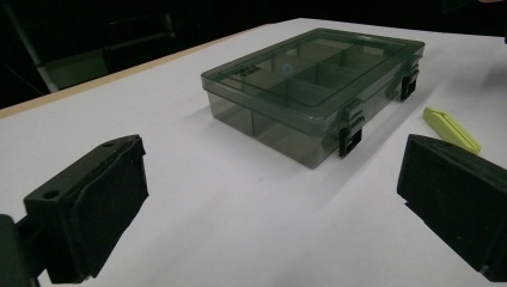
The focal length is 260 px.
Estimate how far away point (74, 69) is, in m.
1.42
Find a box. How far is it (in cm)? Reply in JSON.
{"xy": [300, 92], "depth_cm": 22.7}
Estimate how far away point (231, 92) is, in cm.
22.1
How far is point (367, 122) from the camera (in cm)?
24.0
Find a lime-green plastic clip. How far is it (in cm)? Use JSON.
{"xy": [450, 129], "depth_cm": 20.4}
